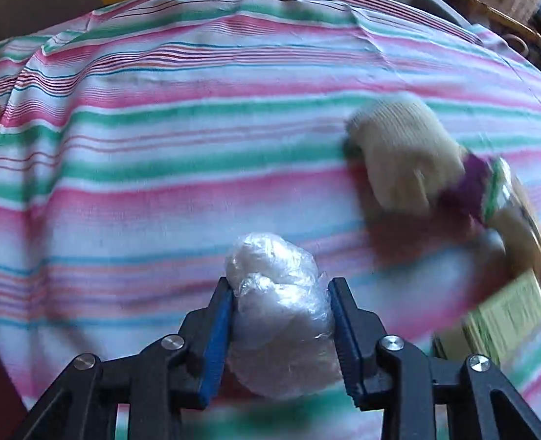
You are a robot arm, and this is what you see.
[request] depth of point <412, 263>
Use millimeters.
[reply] Point <412, 263> is at a depth of 155 millimeters.
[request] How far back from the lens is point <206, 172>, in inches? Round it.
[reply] In this image, the depth of point <206, 172> is roughly 6 inches.
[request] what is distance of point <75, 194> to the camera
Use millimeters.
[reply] From the viewpoint of this photo, point <75, 194> is 136 millimeters away.
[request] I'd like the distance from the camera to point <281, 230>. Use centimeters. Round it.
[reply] The z-distance from the camera to point <281, 230> is 15 centimeters.
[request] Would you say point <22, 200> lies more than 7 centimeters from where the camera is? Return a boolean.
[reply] true
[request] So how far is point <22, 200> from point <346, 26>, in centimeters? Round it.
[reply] The 3D distance between point <22, 200> and point <346, 26> comes to 33 centimeters.
